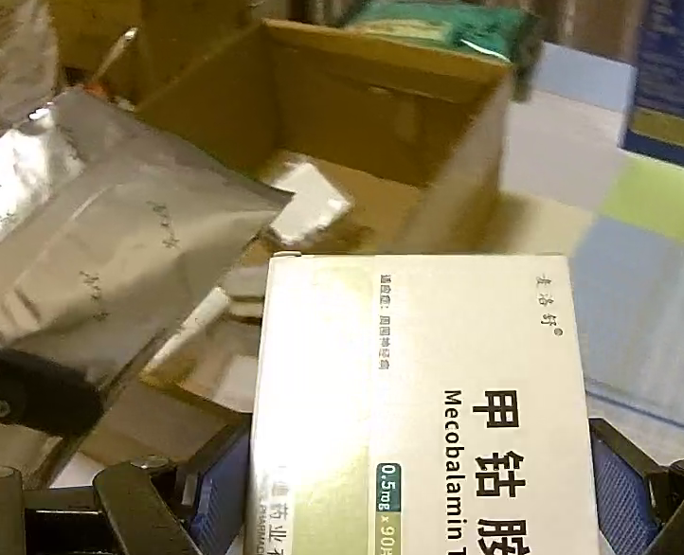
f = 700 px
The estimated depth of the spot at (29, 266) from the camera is 7.2 inches.
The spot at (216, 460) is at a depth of 4.6 inches.
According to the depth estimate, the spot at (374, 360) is 5.4 inches from the camera.
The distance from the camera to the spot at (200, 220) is 8.3 inches.
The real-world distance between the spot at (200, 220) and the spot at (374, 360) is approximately 3.7 inches.
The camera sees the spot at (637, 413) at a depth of 16.4 inches.
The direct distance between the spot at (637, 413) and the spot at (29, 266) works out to 14.5 inches.
